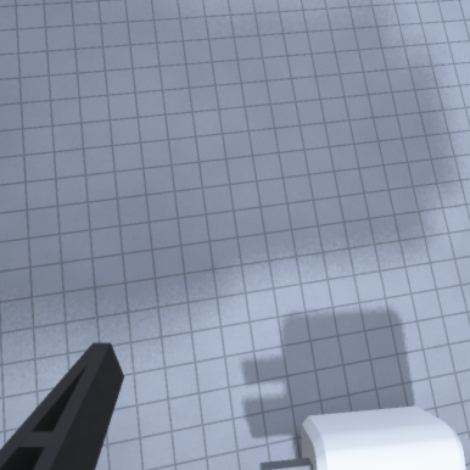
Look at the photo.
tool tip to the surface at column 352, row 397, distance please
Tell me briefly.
Looks like 5.9 centimeters.
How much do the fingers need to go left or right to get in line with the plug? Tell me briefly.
Roughly 1.4 centimeters to the right.
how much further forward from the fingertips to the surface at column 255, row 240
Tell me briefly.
Approximately 6.1 centimeters.
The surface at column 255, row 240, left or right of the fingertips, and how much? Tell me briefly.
2.4 centimeters to the left, approximately.
